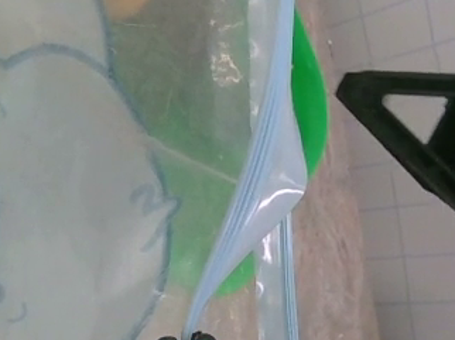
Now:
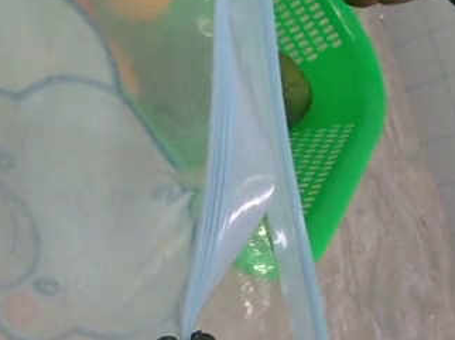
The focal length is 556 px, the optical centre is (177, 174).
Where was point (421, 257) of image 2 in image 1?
[338, 278]
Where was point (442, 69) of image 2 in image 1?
hidden
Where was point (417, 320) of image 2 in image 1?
[327, 338]
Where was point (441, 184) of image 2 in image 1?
[363, 208]
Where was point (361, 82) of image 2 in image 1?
[306, 107]
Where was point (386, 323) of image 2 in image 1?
[299, 339]
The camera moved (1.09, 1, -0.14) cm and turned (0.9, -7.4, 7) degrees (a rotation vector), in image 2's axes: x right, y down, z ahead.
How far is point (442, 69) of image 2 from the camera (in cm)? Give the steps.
Same point in image 1: hidden, so can't triangulate
Depth ~ 75.0 cm
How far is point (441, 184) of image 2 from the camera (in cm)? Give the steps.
Same point in image 1: (363, 208)
Lens distortion: small
Without the rotation = (363, 208) rotated by (-0.9, 7.4, -7) degrees = (450, 190)
Shift in x = 450 - 441 = 9 px, too small to triangulate
Depth ~ 76.6 cm
